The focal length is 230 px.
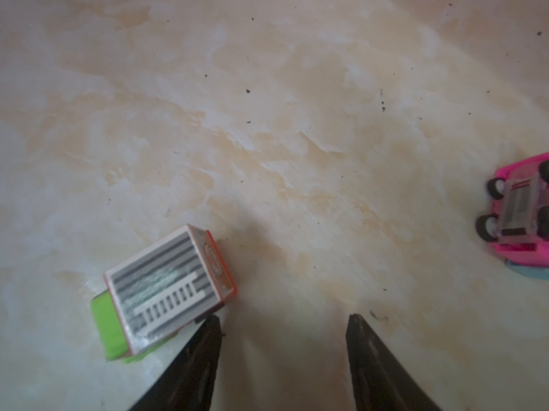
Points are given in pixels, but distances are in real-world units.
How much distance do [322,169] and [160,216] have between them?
8.6 cm

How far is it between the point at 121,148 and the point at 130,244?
47 millimetres

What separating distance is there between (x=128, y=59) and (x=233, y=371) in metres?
0.164

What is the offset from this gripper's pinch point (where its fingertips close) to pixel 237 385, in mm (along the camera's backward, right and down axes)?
(-3, -19, 23)

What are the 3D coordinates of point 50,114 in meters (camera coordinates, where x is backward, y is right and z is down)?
(-0.124, -0.119, -0.045)

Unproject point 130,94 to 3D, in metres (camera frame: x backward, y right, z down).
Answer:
(-0.129, -0.080, -0.058)

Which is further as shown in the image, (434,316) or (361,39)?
(361,39)

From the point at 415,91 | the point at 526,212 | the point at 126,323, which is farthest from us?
the point at 415,91

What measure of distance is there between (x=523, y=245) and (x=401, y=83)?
100mm

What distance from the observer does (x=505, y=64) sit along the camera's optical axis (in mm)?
144

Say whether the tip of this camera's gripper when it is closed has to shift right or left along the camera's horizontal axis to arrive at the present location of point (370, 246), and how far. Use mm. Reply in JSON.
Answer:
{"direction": "right", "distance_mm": 45}

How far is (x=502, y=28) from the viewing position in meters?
0.151

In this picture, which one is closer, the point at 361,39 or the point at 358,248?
the point at 358,248

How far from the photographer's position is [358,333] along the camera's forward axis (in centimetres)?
8.9

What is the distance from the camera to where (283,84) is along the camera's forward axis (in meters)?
0.134

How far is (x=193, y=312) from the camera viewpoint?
7.3cm

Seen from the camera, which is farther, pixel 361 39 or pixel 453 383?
pixel 361 39

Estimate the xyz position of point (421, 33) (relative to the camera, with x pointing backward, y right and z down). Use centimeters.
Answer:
(-14.7, 9.8, -10.7)

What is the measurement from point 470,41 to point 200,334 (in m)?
0.225

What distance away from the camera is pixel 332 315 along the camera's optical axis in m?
0.107

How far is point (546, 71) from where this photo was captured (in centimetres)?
14.4

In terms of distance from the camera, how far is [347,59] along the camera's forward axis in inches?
5.51

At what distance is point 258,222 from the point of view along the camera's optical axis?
0.379ft

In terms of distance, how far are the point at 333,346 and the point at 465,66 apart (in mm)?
177

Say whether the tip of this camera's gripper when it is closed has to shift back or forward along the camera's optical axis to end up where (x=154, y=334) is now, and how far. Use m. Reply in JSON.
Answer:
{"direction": "back", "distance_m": 0.026}

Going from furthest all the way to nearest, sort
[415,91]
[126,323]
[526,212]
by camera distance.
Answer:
[415,91] > [526,212] > [126,323]

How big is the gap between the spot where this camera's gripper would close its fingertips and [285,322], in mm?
9
